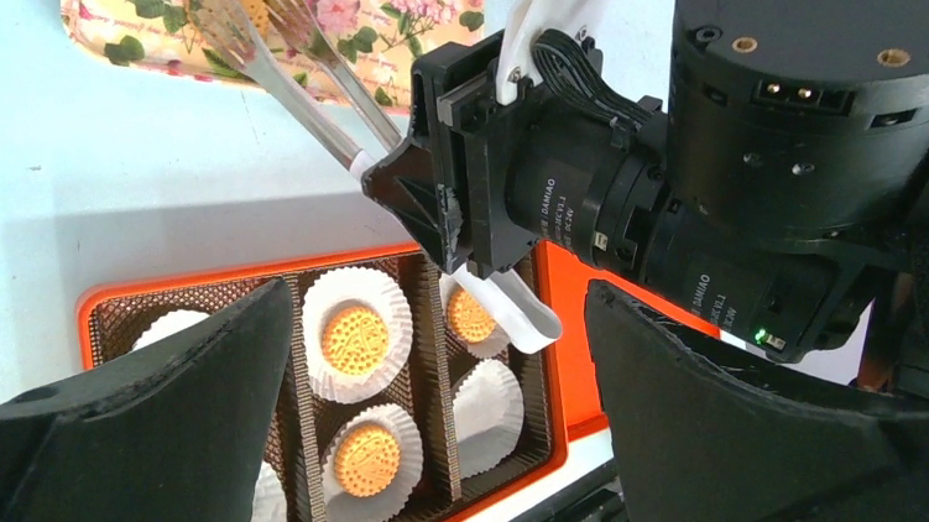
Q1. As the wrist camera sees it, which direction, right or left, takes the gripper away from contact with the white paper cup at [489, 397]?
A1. Left.

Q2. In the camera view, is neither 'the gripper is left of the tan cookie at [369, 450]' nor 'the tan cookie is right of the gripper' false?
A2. No.

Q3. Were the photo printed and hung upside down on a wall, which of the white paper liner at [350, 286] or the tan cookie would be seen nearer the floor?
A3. The white paper liner.

